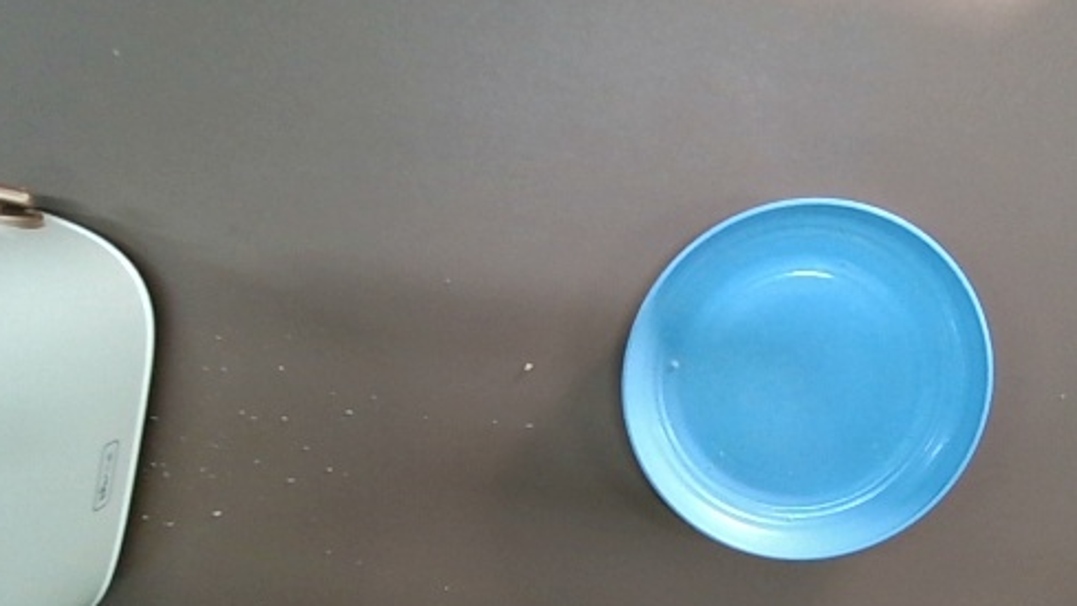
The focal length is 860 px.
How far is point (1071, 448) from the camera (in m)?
0.50
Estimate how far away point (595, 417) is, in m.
0.48
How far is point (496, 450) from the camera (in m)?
0.48
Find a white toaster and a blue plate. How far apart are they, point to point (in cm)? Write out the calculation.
White toaster: at (40, 305), depth ≈ 35.9 cm
Blue plate: at (809, 366), depth ≈ 47.1 cm
Gap across the image ≈ 34.7 cm
Depth gap = 47.1 - 35.9 = 11.2 cm
Straight-line distance = √(gap across the image² + depth gap²) = √(34.7² + 11.2²) = 36.5 cm
